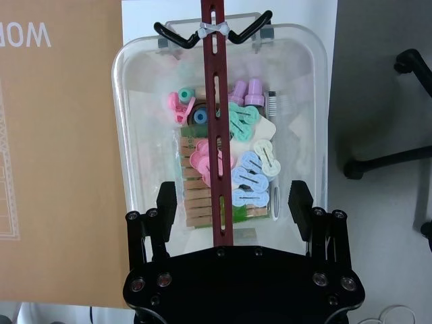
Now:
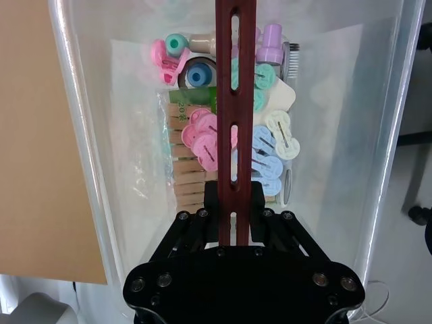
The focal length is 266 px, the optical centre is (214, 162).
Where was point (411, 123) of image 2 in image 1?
[408, 140]
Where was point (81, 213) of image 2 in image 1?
[97, 239]
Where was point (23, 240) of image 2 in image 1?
[44, 268]
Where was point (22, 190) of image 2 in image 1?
[45, 219]
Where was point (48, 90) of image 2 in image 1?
[69, 130]
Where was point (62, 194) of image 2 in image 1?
[80, 222]
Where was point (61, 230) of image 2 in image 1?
[78, 256]
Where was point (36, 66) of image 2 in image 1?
[60, 111]
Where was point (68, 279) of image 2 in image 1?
[85, 304]
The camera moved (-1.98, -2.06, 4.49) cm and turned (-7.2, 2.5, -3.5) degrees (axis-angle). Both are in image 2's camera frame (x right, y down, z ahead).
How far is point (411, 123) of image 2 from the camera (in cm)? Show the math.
In image 1: (408, 140)
Lens distortion: small
Without the rotation = (408, 140) rotated by (7.2, -2.5, 3.5) degrees = (396, 119)
Disparity in x = 396 - 411 = -15 px
Pixels from centre = 396 - 214 = 182 px
Depth = (focal length · move right - pixels from centre · move ahead) / disparity = (266 · (-1.98) - 182 · 4.49) / (-15) = (-526.68 - 817.18) / (-15) = -1343.86 / (-15) = 89.6 cm
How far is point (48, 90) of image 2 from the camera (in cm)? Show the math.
In image 1: (69, 130)
Lens distortion: small
Without the rotation = (69, 130) rotated by (7.2, -2.5, 3.5) degrees = (53, 84)
Disparity in y = 84 - 90 = -6 px, too small to triangulate
Estimated depth ≈ 38.7 cm
